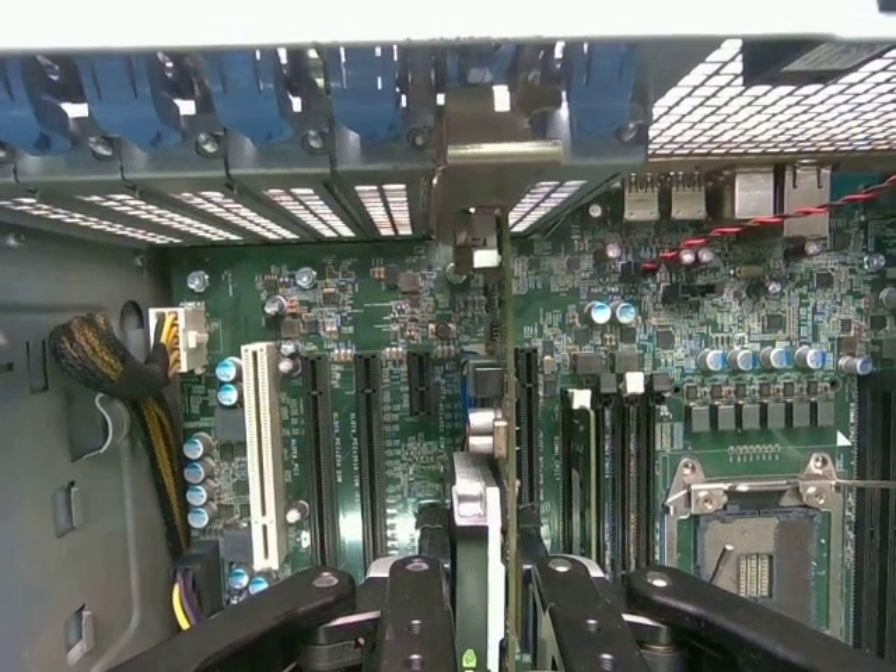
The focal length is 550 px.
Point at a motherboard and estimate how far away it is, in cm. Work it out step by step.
Position in the image: (689, 388)
Endpoints: (190, 373), (855, 416)
Size in the image = √((855 - 190)² + (416 - 373)²) = 666 px
Real size ≈ 27.1 cm
Depth = focal length × real size / size in the image = 550 × 27.1 / 666 = 22.4 cm
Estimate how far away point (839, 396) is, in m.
0.23
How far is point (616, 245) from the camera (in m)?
0.21
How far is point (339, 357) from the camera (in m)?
0.22
